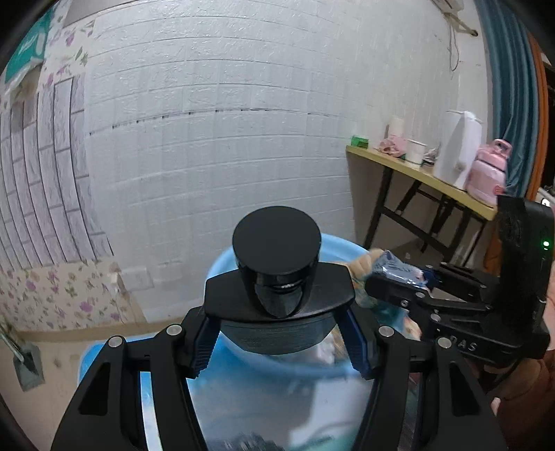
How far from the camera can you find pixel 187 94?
45.8 cm

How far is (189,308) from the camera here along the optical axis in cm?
80.0

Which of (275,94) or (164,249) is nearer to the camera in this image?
(275,94)

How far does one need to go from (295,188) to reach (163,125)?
1.599ft

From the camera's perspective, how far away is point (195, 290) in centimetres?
77.4

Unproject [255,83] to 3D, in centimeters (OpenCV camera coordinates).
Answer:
(-6.4, -41.3, 51.9)

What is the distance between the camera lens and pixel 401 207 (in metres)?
0.767

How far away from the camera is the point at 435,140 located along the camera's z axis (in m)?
1.022

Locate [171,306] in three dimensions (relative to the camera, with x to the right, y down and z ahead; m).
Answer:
(-0.436, 0.326, 0.754)

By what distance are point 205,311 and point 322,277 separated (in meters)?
0.056

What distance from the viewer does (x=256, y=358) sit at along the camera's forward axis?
0.524ft

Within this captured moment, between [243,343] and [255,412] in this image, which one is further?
[255,412]

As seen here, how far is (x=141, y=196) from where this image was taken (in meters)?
0.529

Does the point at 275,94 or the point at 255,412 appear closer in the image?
the point at 255,412

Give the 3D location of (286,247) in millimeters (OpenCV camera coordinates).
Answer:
(3, 7, 66)

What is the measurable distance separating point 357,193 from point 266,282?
933 millimetres

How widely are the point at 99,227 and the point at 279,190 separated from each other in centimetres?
61.8

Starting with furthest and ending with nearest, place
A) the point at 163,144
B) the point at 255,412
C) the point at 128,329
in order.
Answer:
1. the point at 128,329
2. the point at 163,144
3. the point at 255,412

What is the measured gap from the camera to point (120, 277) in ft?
1.935

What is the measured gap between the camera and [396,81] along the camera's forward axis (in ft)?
2.288

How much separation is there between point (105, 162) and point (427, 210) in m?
1.848

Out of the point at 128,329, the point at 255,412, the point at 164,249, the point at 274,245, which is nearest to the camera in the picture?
the point at 274,245
